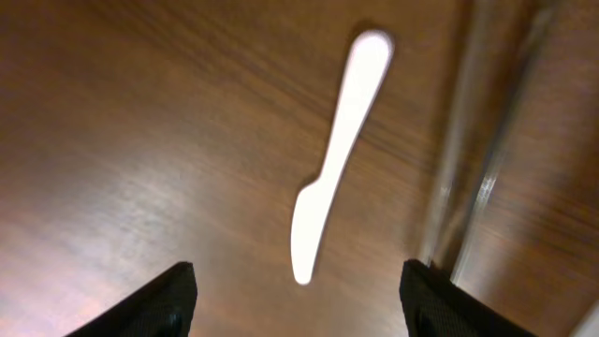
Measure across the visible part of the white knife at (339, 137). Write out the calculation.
Physical size ≈ 17.0 cm
Edge pixels: (292, 268), (379, 31)
Apparent size = sqrt((379 - 292)^2 + (268 - 31)^2) = 252 px
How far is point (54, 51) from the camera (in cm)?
21.9
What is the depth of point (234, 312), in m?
0.250
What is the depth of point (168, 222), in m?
0.239
